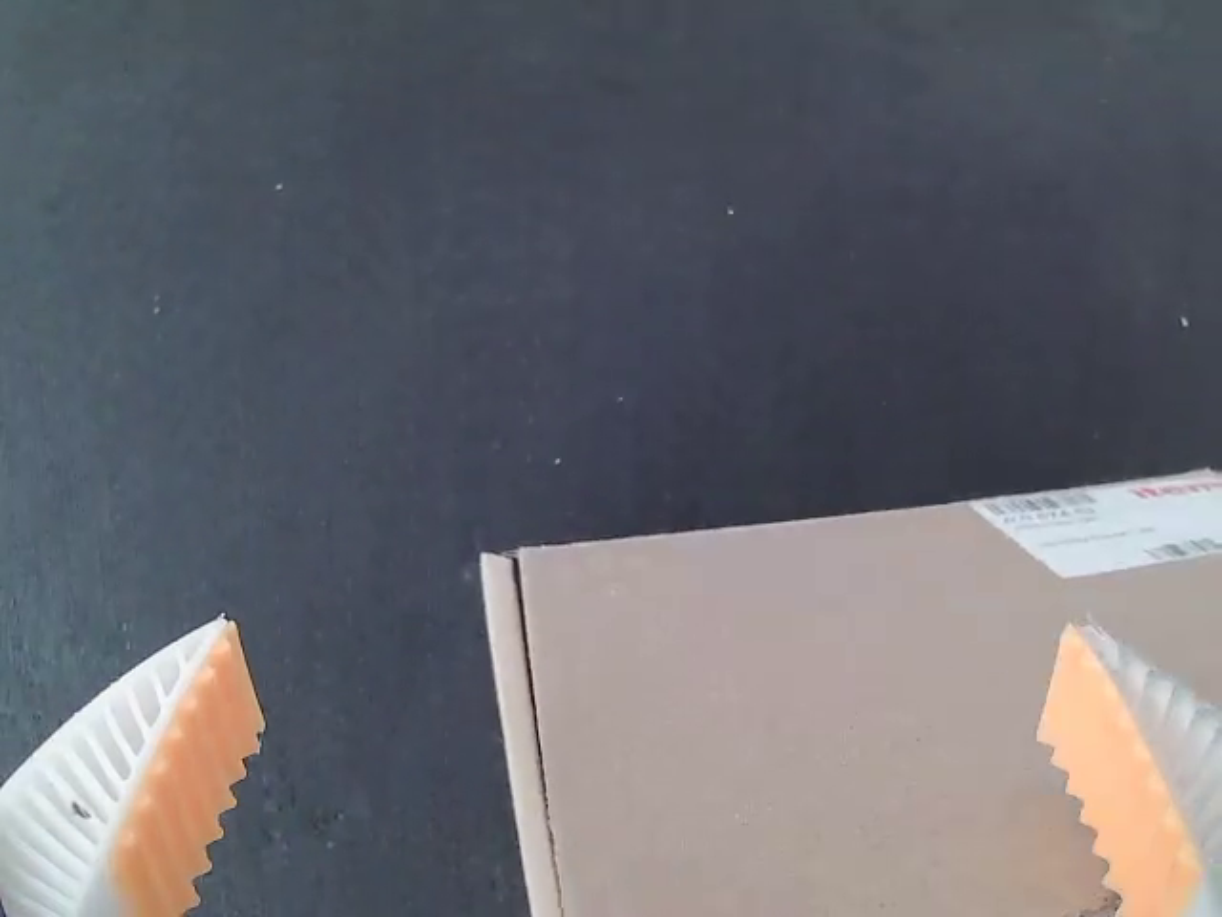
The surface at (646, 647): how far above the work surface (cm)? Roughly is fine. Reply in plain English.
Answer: It's 10 cm up.
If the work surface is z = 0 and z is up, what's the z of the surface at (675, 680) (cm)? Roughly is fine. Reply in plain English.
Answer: It's 10 cm up.
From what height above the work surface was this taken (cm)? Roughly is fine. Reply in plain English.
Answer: The camera is at 28 cm.
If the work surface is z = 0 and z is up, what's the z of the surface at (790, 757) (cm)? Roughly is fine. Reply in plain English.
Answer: Its height is 10 cm.
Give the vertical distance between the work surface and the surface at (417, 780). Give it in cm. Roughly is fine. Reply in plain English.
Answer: It's 0 cm up.
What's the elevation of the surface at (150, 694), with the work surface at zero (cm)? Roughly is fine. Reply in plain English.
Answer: Its height is 17 cm.
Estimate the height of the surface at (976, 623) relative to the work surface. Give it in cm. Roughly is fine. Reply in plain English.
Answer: Its height is 10 cm.
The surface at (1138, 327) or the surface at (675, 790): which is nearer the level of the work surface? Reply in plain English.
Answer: It's the surface at (1138, 327).
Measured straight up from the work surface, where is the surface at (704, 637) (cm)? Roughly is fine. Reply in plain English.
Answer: Its height is 10 cm.
